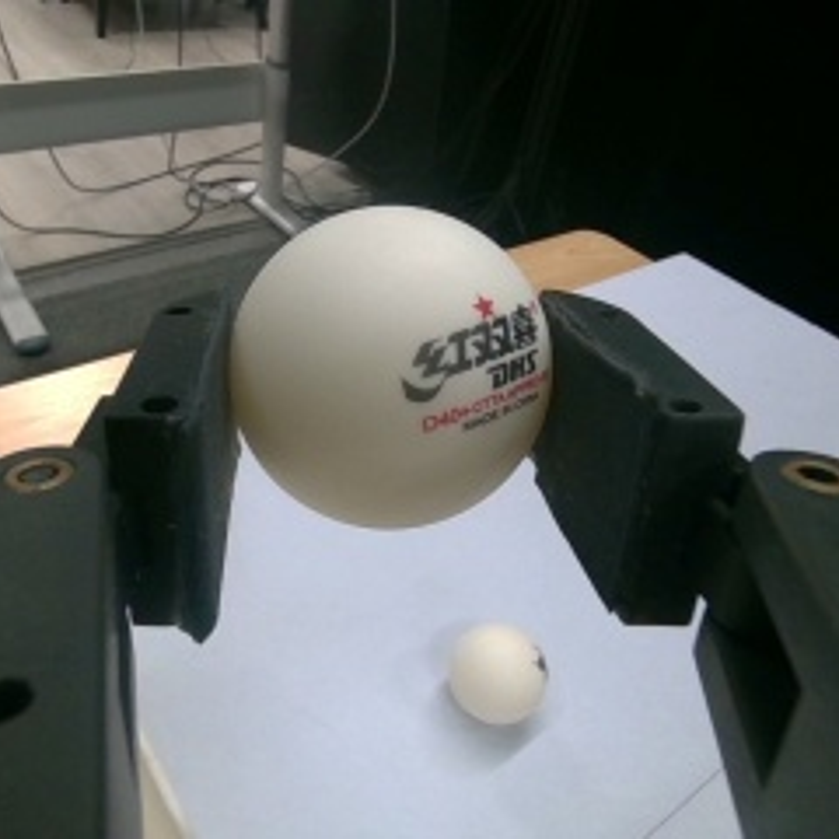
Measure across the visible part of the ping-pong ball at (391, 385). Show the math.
True span ≈ 4.5 cm
Opposite edges: (391, 208), (391, 529)
Span in the image = 529 - 208 = 321 px
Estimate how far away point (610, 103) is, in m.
1.51
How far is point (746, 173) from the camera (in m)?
1.31
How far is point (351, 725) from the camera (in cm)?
30.6
